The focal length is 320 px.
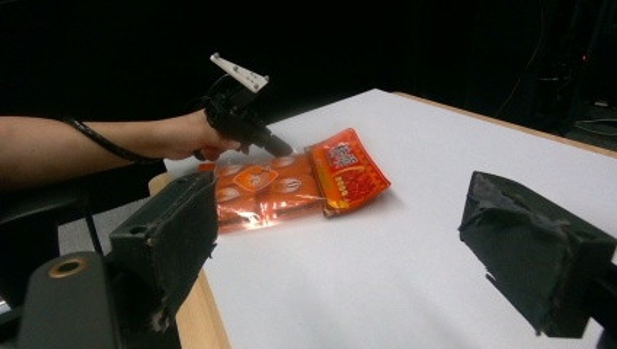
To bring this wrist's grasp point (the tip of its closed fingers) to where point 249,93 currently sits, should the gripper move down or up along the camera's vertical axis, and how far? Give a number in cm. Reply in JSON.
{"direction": "up", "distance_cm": 11.6}

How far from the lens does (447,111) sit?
0.590m

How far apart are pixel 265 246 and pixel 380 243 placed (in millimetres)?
126

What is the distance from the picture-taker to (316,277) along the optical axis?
12.14 inches

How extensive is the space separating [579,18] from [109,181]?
2.438 meters

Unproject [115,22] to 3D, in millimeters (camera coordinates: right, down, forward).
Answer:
(-620, -489, 1014)

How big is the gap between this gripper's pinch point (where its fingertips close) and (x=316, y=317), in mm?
197

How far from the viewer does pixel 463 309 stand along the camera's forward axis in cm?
25.8

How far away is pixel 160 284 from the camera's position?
0.066 m

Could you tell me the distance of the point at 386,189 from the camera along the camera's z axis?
412mm

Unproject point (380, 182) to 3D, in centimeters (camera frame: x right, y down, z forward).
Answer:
(8.9, 1.1, 38.8)

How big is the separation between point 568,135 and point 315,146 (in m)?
1.739

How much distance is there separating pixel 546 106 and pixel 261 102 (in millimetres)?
1394

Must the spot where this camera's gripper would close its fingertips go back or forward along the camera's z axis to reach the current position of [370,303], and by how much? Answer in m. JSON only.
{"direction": "forward", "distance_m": 0.163}

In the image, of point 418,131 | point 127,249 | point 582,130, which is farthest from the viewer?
point 582,130

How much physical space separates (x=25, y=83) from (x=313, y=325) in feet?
3.999

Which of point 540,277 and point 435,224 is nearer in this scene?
point 540,277

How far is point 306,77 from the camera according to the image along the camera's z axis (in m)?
1.398

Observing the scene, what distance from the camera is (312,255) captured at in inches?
13.14

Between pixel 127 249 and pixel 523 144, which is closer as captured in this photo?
pixel 127 249

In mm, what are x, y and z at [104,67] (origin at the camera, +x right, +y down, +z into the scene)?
(-684, -358, 1055)

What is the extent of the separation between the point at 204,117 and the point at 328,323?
0.332 m

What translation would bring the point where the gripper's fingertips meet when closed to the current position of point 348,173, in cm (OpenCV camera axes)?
(4.5, -0.7, 30.2)

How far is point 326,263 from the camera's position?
320mm

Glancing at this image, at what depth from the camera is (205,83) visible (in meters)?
1.221

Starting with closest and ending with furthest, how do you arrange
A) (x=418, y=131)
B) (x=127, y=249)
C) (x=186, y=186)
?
(x=127, y=249), (x=186, y=186), (x=418, y=131)

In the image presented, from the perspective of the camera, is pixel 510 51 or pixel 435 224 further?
pixel 510 51
